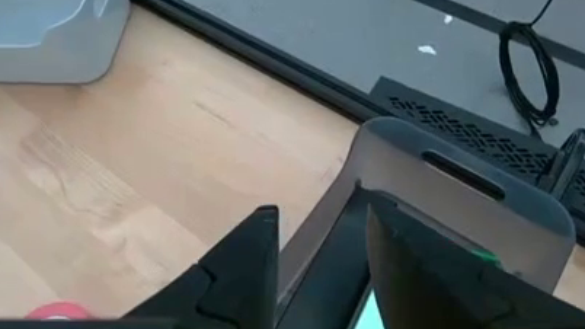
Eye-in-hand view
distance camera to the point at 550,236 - 10.6 inches
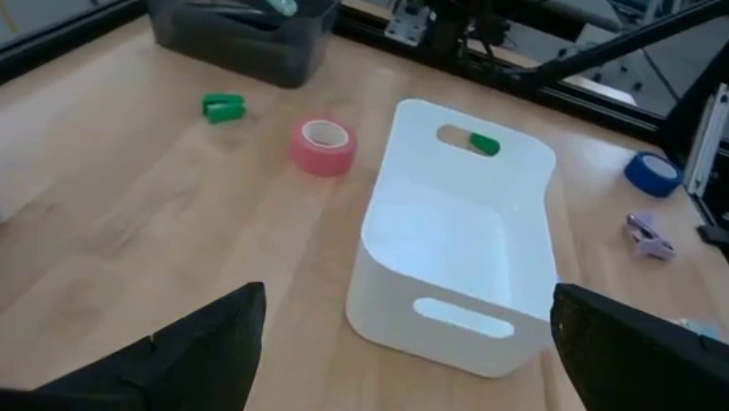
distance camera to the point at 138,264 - 10.9 inches
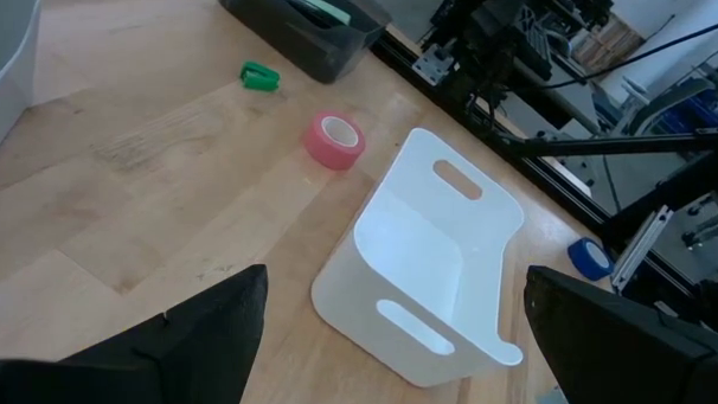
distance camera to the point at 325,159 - 15.1 inches
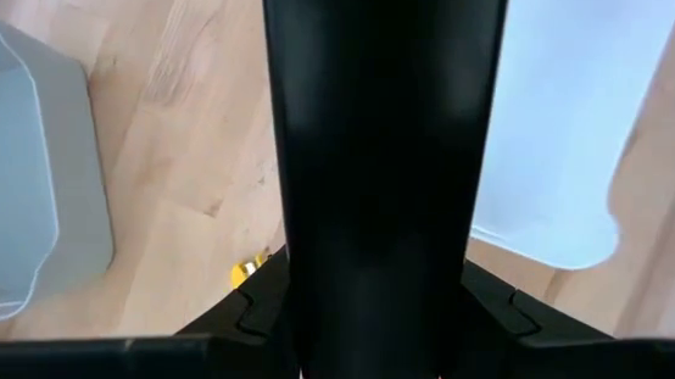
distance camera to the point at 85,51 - 12.0 inches
